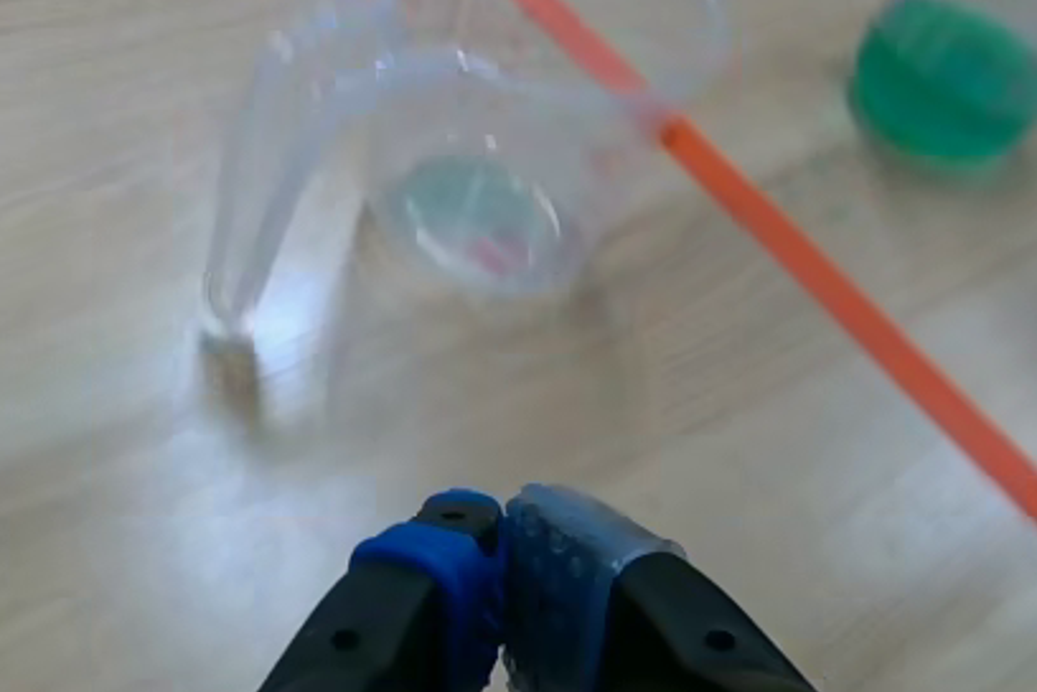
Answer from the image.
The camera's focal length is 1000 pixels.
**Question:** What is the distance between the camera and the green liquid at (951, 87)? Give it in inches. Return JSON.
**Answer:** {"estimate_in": 14.5}

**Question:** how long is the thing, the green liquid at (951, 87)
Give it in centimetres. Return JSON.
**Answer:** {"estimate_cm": 7.1}

